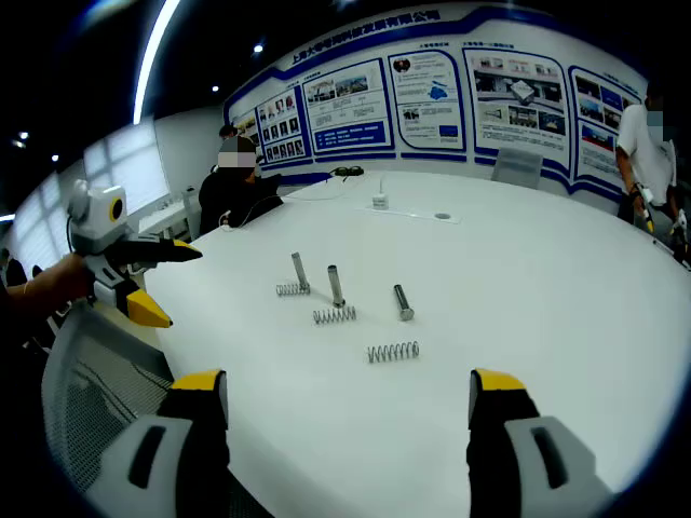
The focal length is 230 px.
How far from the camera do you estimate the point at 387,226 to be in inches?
19.78

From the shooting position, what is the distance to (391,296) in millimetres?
300

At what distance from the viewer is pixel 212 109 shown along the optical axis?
10.622ft

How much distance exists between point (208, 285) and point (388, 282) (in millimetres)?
341

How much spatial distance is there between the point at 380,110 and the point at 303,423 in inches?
100.90

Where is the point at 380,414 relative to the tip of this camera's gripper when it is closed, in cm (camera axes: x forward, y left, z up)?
(3.9, -2.3, -6.6)

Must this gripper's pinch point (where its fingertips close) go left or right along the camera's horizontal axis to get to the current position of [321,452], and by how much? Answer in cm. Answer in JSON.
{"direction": "left", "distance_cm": 2.7}

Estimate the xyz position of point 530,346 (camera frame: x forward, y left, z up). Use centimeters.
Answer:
(18.2, -20.3, -9.0)

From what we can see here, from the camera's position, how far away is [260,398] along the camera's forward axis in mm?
187

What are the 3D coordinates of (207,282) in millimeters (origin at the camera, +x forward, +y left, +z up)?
(400, 290, -32)

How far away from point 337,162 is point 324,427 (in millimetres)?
2937

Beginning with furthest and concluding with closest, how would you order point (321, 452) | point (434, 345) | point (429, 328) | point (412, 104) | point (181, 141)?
1. point (181, 141)
2. point (412, 104)
3. point (429, 328)
4. point (434, 345)
5. point (321, 452)

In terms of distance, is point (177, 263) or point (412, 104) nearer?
point (177, 263)

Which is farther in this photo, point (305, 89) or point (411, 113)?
point (305, 89)

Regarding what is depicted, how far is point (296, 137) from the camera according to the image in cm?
281.7

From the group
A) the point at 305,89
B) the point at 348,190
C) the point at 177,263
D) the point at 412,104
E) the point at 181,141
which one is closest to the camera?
the point at 177,263

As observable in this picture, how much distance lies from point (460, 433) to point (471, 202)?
0.625m

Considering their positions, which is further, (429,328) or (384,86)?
(384,86)

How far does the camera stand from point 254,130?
10.473ft

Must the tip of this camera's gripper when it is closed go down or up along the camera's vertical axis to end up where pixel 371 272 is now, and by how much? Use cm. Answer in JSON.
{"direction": "up", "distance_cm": 5.3}

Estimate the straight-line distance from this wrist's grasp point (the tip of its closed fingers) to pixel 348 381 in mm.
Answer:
89

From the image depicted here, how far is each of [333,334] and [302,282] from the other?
0.109m

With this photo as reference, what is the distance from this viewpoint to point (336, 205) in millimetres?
691

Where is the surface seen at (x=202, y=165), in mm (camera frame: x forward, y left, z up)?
(3556, 2972, 2048)

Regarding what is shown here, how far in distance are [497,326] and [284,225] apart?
56.0 centimetres

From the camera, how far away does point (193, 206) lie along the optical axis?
116.4cm

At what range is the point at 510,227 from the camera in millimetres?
427
